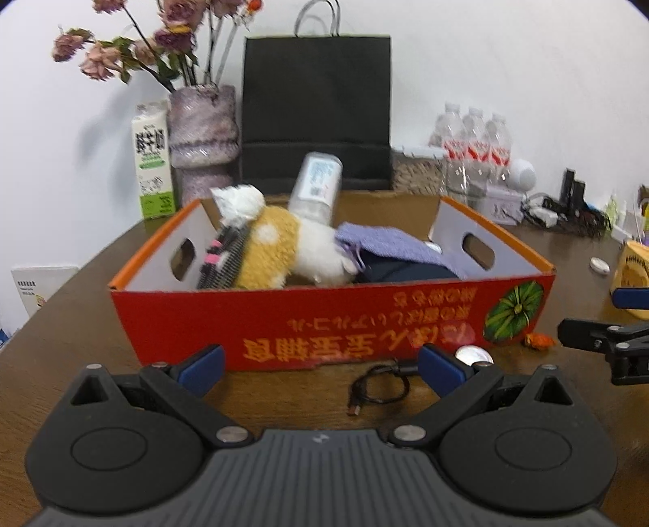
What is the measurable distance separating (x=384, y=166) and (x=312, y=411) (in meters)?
0.43

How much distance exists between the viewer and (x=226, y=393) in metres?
0.18

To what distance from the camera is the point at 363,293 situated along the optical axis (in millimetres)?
171

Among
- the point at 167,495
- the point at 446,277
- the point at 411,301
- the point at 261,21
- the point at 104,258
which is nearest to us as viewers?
the point at 167,495

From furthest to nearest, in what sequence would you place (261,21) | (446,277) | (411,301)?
1. (261,21)
2. (446,277)
3. (411,301)

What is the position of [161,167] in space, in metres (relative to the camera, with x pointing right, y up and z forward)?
(-0.306, 0.199, 0.496)

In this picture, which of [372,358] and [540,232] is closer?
[372,358]

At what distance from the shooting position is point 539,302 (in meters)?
0.20

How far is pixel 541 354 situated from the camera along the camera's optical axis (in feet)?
0.67

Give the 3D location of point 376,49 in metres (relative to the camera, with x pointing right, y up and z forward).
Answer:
(0.090, 0.368, 0.397)

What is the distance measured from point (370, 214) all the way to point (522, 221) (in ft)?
1.34

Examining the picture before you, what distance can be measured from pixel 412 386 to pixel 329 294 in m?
0.09

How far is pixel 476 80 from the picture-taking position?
51.2 centimetres

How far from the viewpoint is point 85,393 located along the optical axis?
0.07 m

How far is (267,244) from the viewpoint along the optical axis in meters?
0.25

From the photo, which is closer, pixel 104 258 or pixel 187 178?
pixel 104 258

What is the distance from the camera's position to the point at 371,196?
375mm

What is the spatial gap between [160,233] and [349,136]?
1.166ft

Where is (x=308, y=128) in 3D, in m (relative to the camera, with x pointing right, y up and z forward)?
(-0.023, 0.240, 0.470)

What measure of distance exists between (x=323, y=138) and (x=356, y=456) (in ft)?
1.64

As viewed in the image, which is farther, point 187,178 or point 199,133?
point 187,178

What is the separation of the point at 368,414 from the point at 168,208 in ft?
1.76

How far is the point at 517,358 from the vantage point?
0.20m
